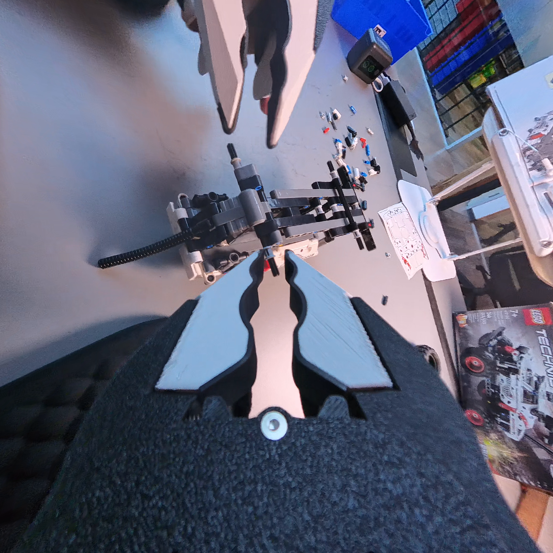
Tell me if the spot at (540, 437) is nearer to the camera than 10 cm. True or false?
False.
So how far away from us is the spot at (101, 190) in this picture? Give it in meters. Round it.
0.18 m.
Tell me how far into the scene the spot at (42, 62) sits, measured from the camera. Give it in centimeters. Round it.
18 cm.
